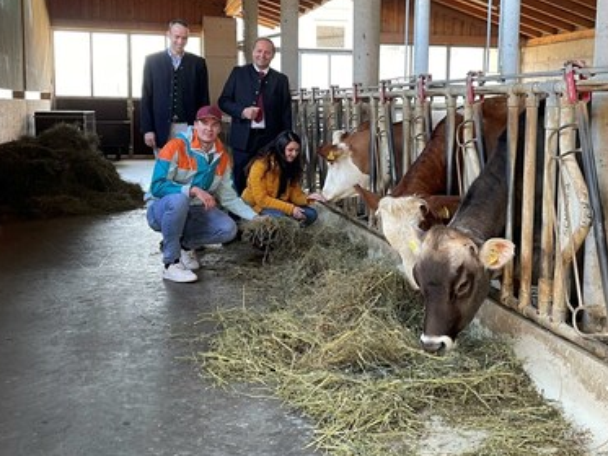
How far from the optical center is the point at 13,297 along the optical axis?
5.07 m

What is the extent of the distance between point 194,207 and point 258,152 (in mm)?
1131

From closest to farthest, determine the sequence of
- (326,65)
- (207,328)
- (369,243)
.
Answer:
(207,328)
(369,243)
(326,65)

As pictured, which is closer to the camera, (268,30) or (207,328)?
(207,328)

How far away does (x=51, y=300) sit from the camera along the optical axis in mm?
4983

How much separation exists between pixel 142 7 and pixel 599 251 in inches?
759

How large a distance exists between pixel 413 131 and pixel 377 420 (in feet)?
9.34

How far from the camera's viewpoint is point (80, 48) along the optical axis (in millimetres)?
20879

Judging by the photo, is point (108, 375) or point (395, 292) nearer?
point (108, 375)

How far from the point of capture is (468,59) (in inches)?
886

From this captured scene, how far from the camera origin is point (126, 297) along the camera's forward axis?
5.05 metres

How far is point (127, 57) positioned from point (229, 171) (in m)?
16.1

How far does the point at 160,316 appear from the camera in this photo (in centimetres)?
458

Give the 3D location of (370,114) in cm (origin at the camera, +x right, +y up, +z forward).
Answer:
(50, 85, 601)

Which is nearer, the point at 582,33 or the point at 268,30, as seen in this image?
the point at 582,33

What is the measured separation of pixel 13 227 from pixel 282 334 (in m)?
4.80

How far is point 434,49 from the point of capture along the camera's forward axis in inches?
871

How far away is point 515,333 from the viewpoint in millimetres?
3517

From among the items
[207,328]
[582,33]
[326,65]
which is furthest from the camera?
[326,65]

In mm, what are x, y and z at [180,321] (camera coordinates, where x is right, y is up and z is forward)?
(-671, -509, 4460)

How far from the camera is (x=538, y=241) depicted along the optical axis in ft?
12.6

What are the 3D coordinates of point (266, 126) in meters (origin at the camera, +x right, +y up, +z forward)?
(-0.31, 0.86, 6.81)

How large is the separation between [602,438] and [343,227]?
3917mm
